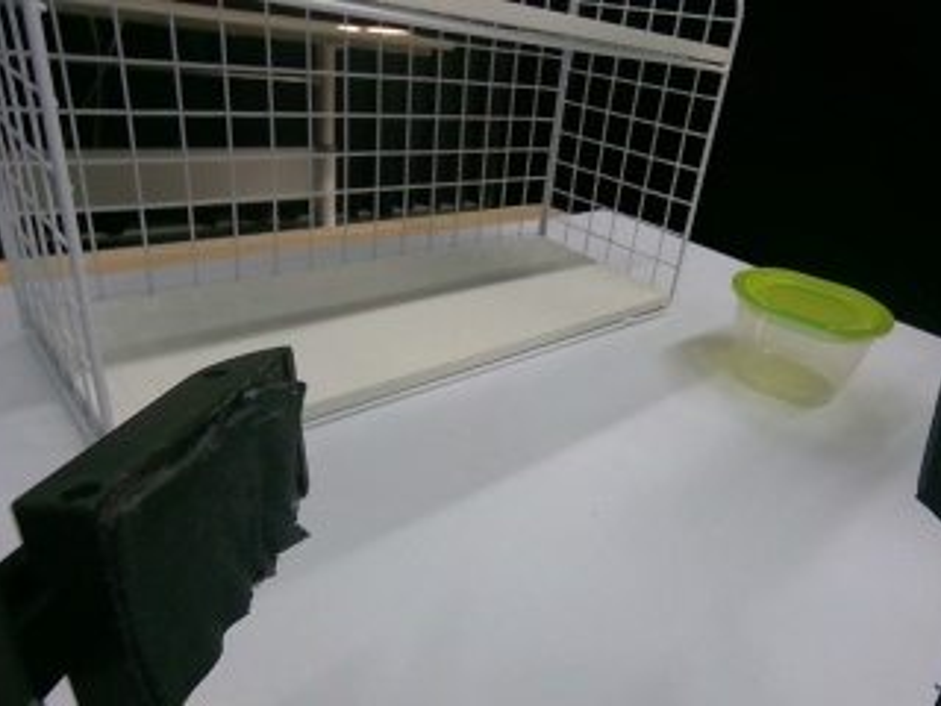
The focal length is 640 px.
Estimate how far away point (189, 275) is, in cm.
41.6
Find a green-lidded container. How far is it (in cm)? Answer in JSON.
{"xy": [810, 322], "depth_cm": 38.0}
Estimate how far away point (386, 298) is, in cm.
42.8
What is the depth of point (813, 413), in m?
0.412
